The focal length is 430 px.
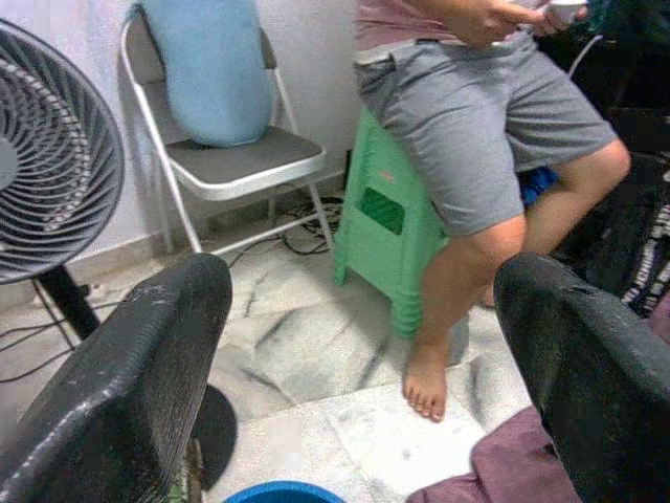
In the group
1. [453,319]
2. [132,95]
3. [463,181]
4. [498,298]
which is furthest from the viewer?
[132,95]

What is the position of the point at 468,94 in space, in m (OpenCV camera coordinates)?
(0.228, -0.273, 0.752)

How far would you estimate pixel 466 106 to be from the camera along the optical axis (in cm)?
74.5

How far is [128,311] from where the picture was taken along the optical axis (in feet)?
0.227

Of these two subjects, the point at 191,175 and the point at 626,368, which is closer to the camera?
the point at 626,368

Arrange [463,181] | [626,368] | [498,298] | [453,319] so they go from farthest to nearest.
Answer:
1. [453,319]
2. [463,181]
3. [498,298]
4. [626,368]

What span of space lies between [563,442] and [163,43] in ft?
3.888

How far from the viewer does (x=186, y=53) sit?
3.420ft

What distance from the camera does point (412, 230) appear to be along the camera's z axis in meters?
0.965

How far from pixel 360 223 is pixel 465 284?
386 millimetres

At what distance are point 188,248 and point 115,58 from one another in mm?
571

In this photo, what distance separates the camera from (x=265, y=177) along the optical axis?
1.021m

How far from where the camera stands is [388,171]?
98.9 centimetres

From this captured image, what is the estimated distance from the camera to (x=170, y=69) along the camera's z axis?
1.049 metres

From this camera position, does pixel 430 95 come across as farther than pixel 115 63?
No

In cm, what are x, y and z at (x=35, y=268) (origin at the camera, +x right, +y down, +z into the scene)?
(-33.1, 2.0, 46.5)

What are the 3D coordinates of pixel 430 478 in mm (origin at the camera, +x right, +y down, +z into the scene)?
(180, 446, 835)

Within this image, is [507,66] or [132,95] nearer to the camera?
[507,66]

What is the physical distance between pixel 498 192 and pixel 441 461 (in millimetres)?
547

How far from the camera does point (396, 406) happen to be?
957 mm

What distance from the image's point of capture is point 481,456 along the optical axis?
851 millimetres

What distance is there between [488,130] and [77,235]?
0.647 meters

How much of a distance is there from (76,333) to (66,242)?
260mm
